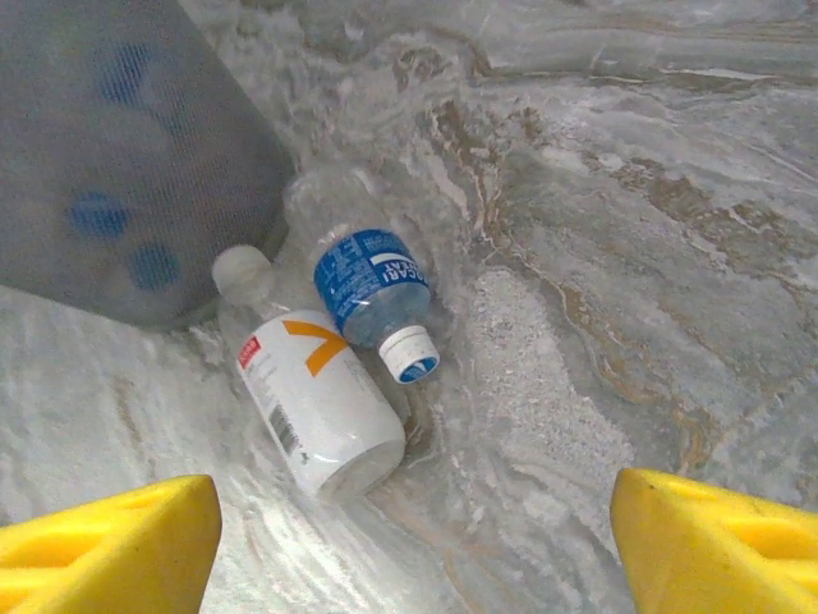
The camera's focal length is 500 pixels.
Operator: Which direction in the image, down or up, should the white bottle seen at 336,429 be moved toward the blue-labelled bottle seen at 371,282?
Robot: up
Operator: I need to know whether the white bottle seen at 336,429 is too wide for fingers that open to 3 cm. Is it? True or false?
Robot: true
